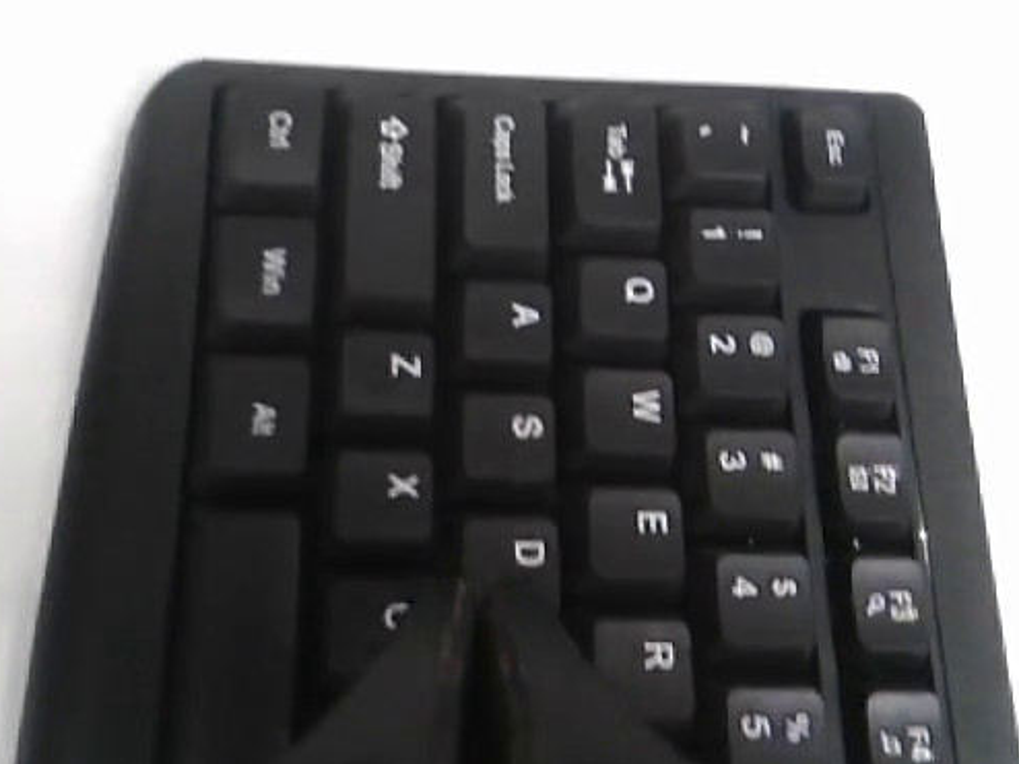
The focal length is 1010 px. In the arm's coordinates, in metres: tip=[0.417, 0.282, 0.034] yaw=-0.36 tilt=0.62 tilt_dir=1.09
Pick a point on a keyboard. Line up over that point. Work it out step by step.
Keyboard: pixel (605, 345)
Going straight down, the gripper lands at: (455, 701)
Gap right in the image ≈ 0.023 m
Gap up in the image ≈ 0.055 m
Image right, in the arm's axes = (cos(yaw), sin(yaw)) = (cos(-0.36), sin(-0.36)) = (0.936, -0.352)
Image up, in the arm's axes = (-sin(yaw), cos(yaw)) = (0.352, 0.936)
Move = gap right · image right + gap up · image up = 0.023 · (0.936, -0.352) + 0.055 · (0.352, 0.936) = (0.041, 0.043) m
Goal = tip + move = (0.417, 0.282) + (0.041, 0.043) = (0.458, 0.325) m
Distance to move = √(0.041² + 0.043²) = 0.059 m
Already lined up (within 0.02 m)? 0.059 ≥ 0.02, so no
